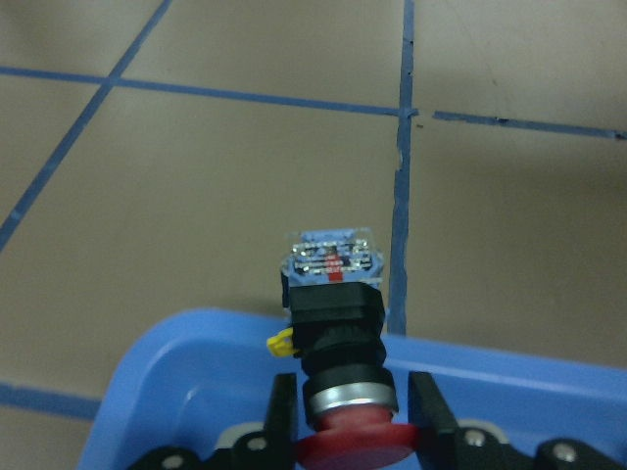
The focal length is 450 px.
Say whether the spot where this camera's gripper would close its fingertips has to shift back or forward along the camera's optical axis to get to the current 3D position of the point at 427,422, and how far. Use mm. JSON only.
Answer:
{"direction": "back", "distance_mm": 32}

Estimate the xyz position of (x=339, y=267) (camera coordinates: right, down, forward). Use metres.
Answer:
(0.008, 0.013, 0.171)

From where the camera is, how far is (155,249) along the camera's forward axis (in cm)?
27.7

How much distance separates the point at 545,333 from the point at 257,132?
0.237 metres

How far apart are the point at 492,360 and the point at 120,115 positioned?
317 mm

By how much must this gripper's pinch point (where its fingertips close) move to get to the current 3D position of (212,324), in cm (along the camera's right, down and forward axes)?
(-6.0, -1.7, 4.7)

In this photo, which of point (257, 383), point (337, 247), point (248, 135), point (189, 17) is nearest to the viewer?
point (337, 247)

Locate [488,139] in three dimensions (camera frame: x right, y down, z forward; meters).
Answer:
(0.130, -0.072, 0.345)

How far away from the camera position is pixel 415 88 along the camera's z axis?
1.260 ft

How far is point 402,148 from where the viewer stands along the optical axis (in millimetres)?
338

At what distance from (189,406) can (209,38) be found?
1.129ft

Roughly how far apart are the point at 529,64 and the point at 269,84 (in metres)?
0.235

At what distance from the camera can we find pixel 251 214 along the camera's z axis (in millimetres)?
295

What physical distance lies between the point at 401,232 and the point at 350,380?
161 mm

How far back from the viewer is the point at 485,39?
1.423 feet

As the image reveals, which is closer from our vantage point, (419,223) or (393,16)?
(419,223)

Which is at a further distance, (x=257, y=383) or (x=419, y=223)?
(x=419, y=223)

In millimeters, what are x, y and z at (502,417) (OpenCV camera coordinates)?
(83, 83, 205)

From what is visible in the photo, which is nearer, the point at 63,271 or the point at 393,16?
the point at 63,271

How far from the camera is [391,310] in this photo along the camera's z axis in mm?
255

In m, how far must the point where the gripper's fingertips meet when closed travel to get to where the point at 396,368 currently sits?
0.044

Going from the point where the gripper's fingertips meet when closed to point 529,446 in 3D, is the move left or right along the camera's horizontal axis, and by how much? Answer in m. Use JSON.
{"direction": "right", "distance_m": 0.085}

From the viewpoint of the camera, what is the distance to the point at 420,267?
27.3 centimetres

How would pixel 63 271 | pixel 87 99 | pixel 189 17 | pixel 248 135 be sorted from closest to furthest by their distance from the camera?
pixel 63 271
pixel 248 135
pixel 87 99
pixel 189 17

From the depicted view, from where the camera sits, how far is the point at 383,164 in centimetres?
32.6

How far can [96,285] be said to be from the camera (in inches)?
10.28

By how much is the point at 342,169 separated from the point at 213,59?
17.8cm
